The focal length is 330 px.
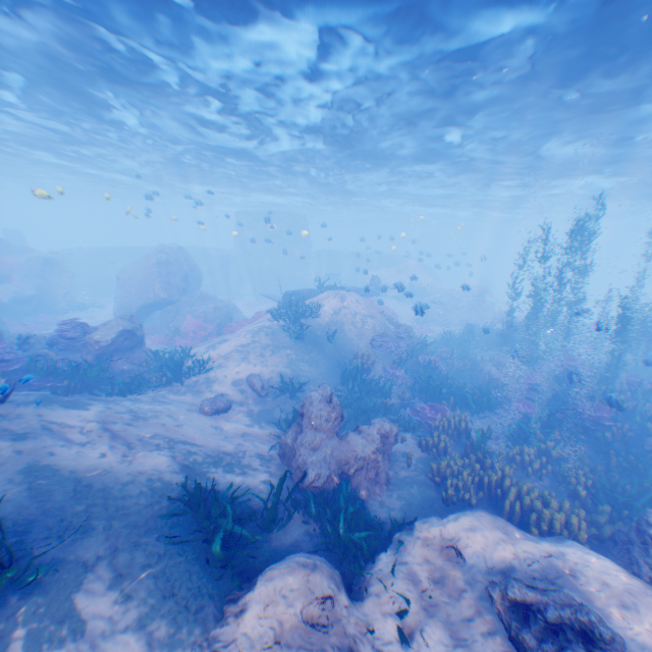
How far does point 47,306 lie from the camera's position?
2484 centimetres

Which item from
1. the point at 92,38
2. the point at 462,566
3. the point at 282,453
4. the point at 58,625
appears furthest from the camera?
the point at 92,38

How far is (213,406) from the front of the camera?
35.8 ft

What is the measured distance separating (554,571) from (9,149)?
4023cm

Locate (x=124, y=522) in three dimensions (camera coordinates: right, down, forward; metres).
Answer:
(-3.39, 3.30, 5.49)

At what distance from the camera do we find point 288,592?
4859 millimetres

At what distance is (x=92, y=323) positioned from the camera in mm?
23734

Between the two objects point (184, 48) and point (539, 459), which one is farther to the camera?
point (184, 48)

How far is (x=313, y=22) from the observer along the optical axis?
1002cm

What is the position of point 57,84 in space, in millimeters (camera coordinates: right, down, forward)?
(-12223, -11017, 14844)

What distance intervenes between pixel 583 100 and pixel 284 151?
16.6 metres

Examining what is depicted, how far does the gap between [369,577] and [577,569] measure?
361 cm

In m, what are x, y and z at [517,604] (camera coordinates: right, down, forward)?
(2.65, 3.87, 4.52)

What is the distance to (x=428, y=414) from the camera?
11.2 meters

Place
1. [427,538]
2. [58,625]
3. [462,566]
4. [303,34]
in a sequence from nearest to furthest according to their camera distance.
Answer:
[58,625] < [462,566] < [427,538] < [303,34]

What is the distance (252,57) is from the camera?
12.0m

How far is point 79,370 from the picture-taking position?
10.4 m

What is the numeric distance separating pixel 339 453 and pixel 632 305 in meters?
12.6

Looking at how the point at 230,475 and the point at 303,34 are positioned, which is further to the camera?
the point at 303,34

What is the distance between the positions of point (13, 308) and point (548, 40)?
1251 inches

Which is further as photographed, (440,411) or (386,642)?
(440,411)

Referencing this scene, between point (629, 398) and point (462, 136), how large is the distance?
15109 mm

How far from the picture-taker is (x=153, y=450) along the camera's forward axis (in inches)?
290
